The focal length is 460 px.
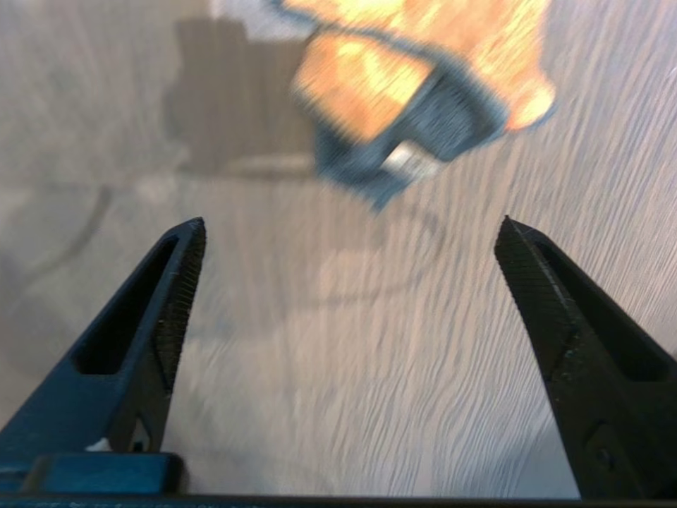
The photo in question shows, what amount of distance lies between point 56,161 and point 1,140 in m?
0.024

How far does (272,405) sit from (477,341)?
0.163 m

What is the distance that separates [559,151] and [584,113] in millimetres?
22

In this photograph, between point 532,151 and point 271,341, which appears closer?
point 532,151

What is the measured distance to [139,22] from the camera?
0.612ft

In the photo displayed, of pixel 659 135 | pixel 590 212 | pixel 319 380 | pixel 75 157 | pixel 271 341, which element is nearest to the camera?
pixel 75 157

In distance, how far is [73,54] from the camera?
0.620 feet

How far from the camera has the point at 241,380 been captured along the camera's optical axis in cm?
32.6

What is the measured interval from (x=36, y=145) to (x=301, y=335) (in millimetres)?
190

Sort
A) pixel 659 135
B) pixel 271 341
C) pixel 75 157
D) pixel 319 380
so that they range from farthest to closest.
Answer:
pixel 319 380, pixel 271 341, pixel 659 135, pixel 75 157

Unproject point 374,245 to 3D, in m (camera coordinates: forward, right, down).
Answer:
(0.275, 0.020, -0.006)

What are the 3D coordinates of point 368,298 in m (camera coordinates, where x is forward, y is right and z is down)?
(0.299, 0.019, 0.028)

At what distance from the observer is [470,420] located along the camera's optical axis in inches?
16.05

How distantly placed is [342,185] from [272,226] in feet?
0.151

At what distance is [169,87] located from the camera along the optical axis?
20.3 centimetres

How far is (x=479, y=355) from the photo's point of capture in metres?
0.353

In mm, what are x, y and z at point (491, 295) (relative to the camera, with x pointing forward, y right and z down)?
(317, 104, 28)

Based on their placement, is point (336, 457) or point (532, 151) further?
point (336, 457)

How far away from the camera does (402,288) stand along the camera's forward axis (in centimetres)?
30.0

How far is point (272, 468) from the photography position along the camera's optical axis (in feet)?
1.316

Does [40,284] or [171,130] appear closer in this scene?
[171,130]

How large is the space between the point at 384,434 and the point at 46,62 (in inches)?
14.19

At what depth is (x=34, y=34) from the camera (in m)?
0.182
